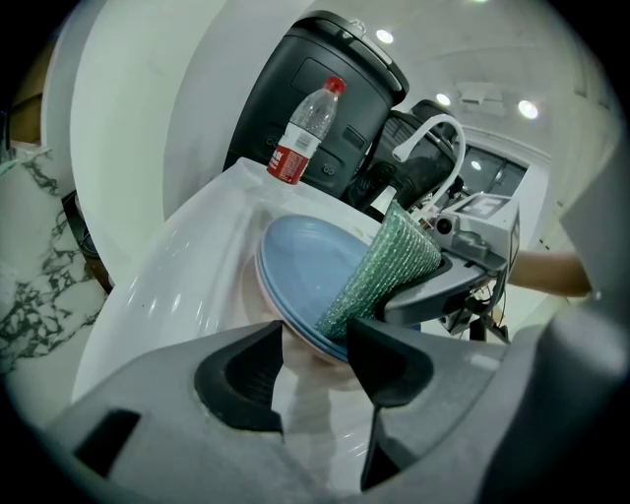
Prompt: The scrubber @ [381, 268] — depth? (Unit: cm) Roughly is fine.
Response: Approx. 9cm

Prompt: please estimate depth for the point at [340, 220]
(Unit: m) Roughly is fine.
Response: Approx. 0.36m

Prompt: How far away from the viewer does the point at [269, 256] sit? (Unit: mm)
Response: Approx. 150mm

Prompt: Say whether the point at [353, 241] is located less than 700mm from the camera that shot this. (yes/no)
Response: Yes

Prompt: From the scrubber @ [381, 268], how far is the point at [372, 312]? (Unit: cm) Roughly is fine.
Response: Approx. 4cm

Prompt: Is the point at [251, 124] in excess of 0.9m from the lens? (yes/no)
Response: No

